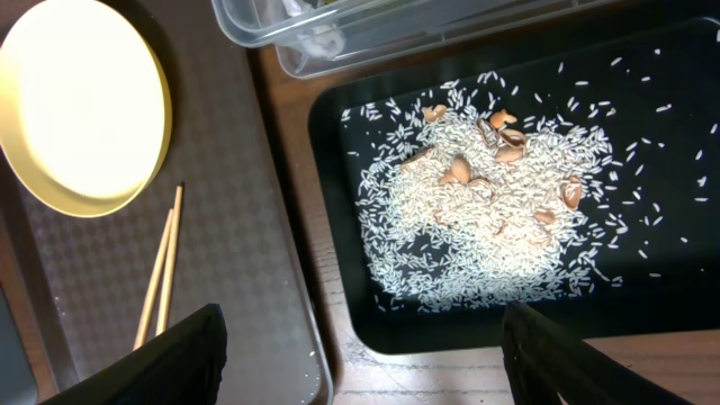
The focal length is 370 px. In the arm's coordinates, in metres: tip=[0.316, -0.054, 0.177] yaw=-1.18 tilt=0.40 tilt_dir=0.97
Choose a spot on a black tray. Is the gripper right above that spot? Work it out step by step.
Black tray: at (664, 304)
Where the gripper would land: (412, 224)
Error right in the image ≈ 0.163 m
Error up in the image ≈ -0.045 m
Image right, in the arm's axes = (cos(yaw), sin(yaw)) = (cos(-1.18), sin(-1.18)) = (0.381, -0.925)
Image up, in the arm's axes = (-sin(yaw), cos(yaw)) = (0.925, 0.381)
Move = error right × image right + error up × image up = 0.163 × (0.381, -0.925) + (-0.045) × (0.925, 0.381) = (0.020, -0.168) m
New position = tip + move = (0.316, -0.054) + (0.020, -0.168) = (0.336, -0.222) m
Length of the move = √(0.020² + (-0.168)²) = 0.169 m
Lined up (within 0.02 m)? 0.169 ≥ 0.02, so no
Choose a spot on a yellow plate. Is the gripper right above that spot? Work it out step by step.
Yellow plate: at (83, 84)
Where the gripper would land: (412, 224)
Error right in the image ≈ -0.296 m
Error up in the image ≈ 0.114 m
Image right, in the arm's axes = (cos(yaw), sin(yaw)) = (cos(-1.18), sin(-1.18)) = (0.381, -0.925)
Image up, in the arm's axes = (-sin(yaw), cos(yaw)) = (0.925, 0.381)
Move = error right × image right + error up × image up = -0.296 × (0.381, -0.925) + 0.114 × (0.925, 0.381) = (-0.007, 0.317) m
New position = tip + move = (0.316, -0.054) + (-0.007, 0.317) = (0.309, 0.263) m
Length of the move = √((-0.007)² + 0.317²) = 0.317 m
Lined up (within 0.02 m)? 0.317 ≥ 0.02, so no
